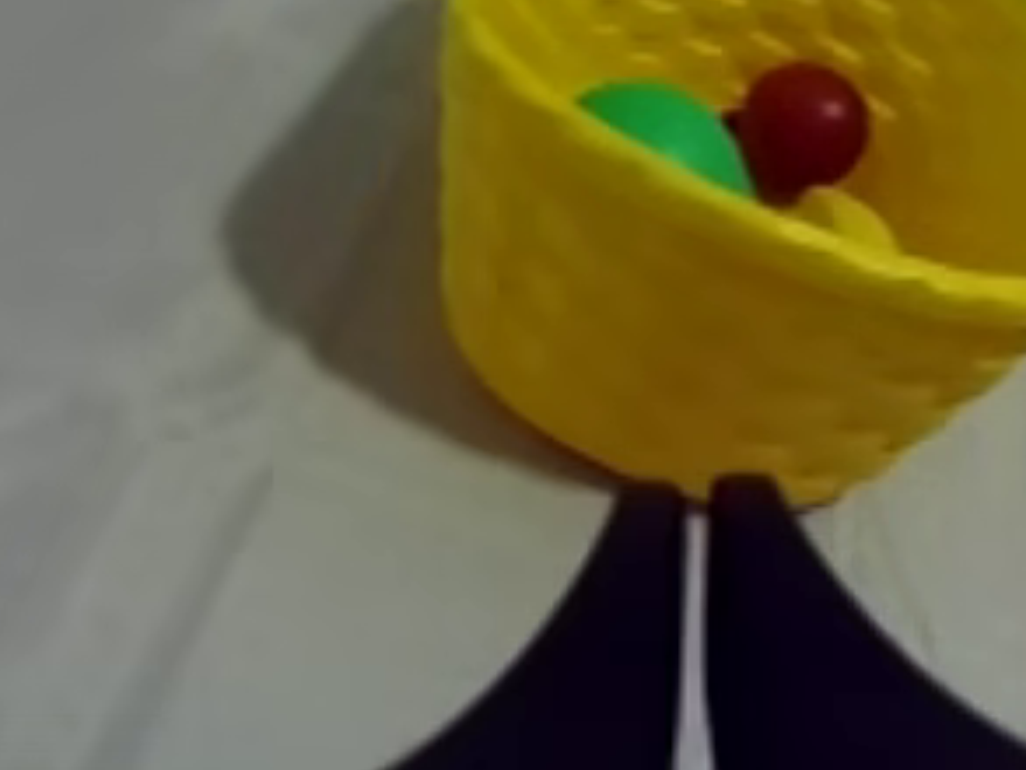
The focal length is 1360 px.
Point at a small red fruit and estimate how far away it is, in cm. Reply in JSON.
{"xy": [800, 124], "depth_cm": 46.9}
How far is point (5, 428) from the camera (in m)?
0.320
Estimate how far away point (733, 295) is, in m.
0.318
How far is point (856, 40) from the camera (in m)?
0.512
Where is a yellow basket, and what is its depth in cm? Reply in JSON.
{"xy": [719, 341], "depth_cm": 32.7}
